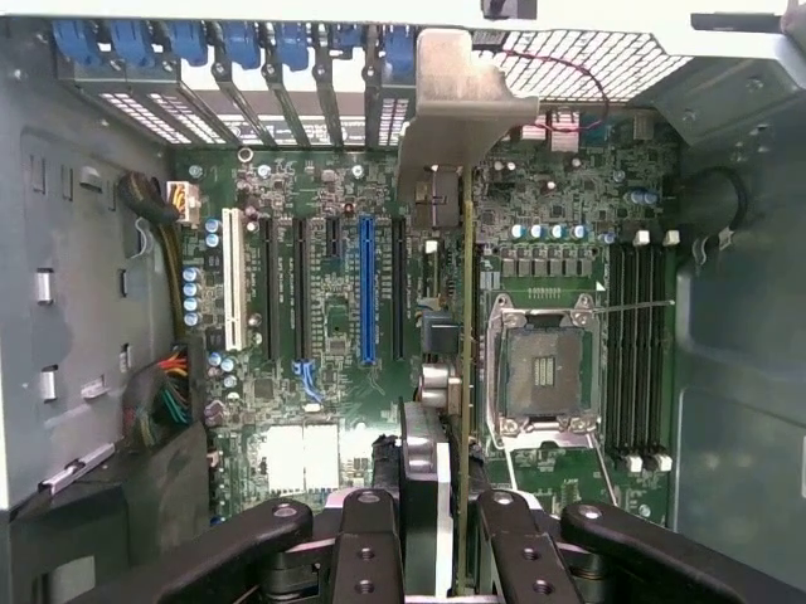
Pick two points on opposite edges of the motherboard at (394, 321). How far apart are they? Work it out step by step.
Real size ≈ 31.7 cm
Edges: (185, 319), (672, 325)
Size in pixels = √((672 - 185)² + (325 - 319)²) = 487 px
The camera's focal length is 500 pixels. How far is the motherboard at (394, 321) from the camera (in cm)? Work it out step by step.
Distance from the camera = focal length × real size / size in pixels = 500 × 31.7 / 487 = 32.5 cm
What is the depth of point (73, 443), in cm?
20.6
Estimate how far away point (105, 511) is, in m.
0.194
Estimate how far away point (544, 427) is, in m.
0.325
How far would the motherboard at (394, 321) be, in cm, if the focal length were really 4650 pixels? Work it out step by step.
Distance from the camera = focal length × real size / size in pixels = 4650 × 31.7 / 487 = 302.7 cm
